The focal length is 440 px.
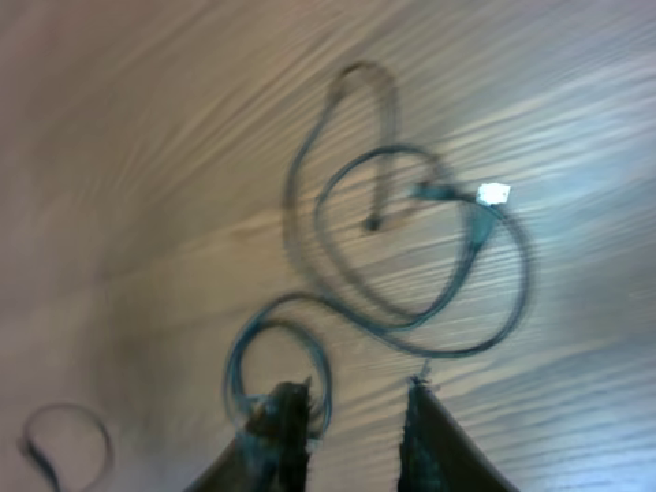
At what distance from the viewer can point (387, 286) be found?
13.52 inches

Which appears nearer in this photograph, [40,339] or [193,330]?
[193,330]

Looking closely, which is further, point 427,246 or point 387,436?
point 387,436

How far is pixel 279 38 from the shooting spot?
1.267 ft

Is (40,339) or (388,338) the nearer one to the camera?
(388,338)

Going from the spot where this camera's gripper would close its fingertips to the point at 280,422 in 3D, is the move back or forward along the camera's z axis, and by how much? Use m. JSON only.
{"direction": "back", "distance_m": 0.022}

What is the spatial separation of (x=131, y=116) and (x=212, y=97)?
11.7 centimetres

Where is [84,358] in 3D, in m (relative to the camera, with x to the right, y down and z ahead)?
(-0.290, 0.135, 0.551)

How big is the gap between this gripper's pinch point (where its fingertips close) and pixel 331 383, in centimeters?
29.0

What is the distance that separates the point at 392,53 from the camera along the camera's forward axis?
33.3 cm

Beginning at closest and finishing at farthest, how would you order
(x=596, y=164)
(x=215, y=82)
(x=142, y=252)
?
(x=596, y=164)
(x=215, y=82)
(x=142, y=252)

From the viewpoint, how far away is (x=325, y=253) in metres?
0.370

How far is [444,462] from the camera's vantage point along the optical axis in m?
0.063

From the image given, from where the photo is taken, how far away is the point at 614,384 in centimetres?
26.5

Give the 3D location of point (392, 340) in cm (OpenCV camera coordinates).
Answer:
(5.1, 7.4, 34.3)

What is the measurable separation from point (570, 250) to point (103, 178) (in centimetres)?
48.2

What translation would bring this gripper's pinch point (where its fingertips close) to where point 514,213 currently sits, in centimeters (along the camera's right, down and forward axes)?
(12.0, -5.6, 19.7)

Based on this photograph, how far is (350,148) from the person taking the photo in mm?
355

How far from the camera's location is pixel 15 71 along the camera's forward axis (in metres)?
0.602

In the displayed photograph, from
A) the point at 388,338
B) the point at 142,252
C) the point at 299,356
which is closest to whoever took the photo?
the point at 388,338

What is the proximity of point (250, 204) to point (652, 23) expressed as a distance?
323 millimetres

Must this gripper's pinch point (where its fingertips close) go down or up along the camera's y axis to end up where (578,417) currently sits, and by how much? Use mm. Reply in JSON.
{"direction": "down", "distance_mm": 78}

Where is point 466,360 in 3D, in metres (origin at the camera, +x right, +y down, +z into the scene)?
(0.101, 0.083, 0.314)

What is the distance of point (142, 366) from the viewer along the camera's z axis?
496 mm

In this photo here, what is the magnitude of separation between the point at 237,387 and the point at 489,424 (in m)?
0.234

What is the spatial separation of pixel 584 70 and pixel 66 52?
1.837 feet

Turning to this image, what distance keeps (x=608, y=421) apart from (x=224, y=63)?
0.422 metres
